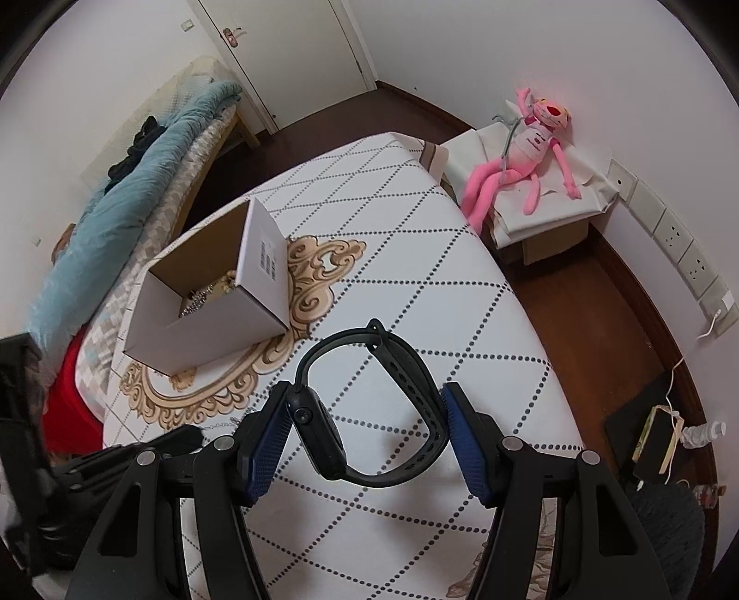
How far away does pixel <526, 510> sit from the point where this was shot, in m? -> 0.045 m
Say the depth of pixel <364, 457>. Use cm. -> 17.0 cm
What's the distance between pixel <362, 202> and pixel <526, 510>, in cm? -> 30.5 cm
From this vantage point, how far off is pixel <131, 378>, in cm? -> 29.5 cm
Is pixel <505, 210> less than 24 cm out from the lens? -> no
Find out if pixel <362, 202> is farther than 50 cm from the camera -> no
